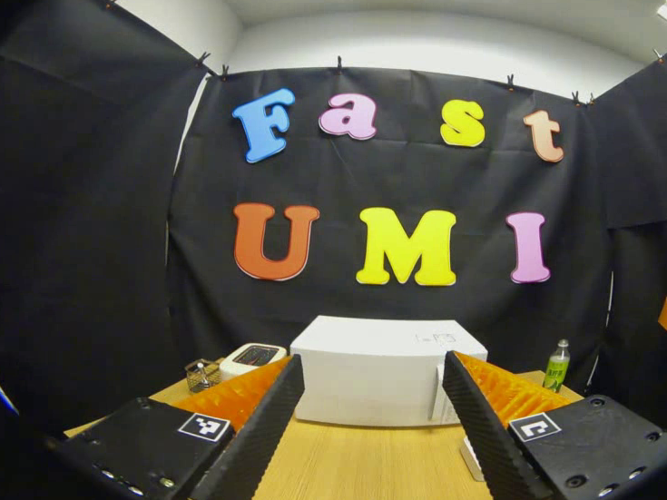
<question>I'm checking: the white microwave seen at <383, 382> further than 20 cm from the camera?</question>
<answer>Yes</answer>
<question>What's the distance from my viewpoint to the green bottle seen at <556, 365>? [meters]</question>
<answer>0.528 m</answer>
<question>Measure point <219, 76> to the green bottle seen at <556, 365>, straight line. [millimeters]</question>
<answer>1809 mm</answer>
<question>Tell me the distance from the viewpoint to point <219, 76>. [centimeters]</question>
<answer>109.2 cm</answer>
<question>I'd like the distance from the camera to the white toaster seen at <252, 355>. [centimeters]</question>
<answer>65.6 cm</answer>
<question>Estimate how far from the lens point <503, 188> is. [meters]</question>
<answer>0.922 m</answer>
